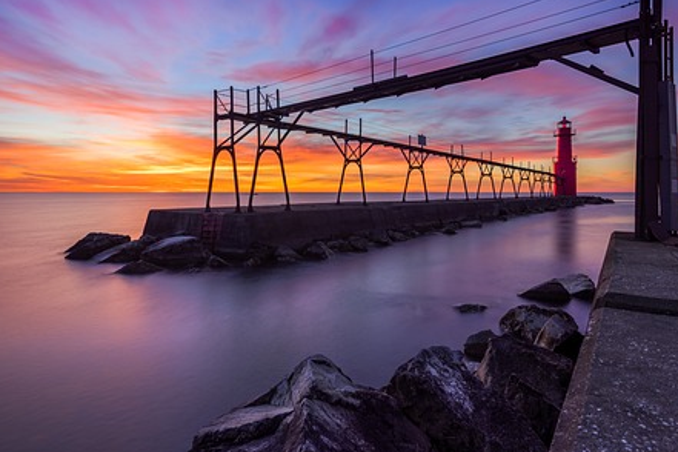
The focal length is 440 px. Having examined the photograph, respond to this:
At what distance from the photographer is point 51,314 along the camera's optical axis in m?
9.71

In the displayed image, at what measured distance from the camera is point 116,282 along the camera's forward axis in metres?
12.7

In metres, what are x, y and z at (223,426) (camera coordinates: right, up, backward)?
(-0.84, -1.47, -3.15)

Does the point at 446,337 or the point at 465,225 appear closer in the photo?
the point at 446,337

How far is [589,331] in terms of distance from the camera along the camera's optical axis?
3.48 meters

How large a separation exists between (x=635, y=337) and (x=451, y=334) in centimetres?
485

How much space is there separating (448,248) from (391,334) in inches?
545

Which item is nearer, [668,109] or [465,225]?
[668,109]

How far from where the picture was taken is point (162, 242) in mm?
15029

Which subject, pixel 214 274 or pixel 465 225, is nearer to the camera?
pixel 214 274

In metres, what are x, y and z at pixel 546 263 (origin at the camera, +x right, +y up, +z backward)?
(7.99, -1.49, -17.05)

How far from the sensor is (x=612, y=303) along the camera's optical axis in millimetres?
4004

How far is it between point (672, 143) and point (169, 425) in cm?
964

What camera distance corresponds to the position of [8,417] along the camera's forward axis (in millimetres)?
4900

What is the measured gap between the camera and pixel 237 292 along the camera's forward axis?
11.5m

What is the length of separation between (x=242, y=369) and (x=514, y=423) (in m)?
4.37

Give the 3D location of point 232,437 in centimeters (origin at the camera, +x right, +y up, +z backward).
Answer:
(-75, -149, -303)

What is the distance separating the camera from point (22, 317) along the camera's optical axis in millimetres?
9502

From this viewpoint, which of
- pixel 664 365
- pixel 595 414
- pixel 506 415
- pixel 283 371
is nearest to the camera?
pixel 595 414

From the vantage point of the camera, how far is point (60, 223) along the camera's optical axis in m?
38.0

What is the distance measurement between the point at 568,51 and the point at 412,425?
9.35 meters

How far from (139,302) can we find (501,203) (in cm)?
4511

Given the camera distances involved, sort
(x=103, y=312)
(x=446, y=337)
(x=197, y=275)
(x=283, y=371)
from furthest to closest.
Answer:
(x=197, y=275) > (x=103, y=312) > (x=446, y=337) > (x=283, y=371)
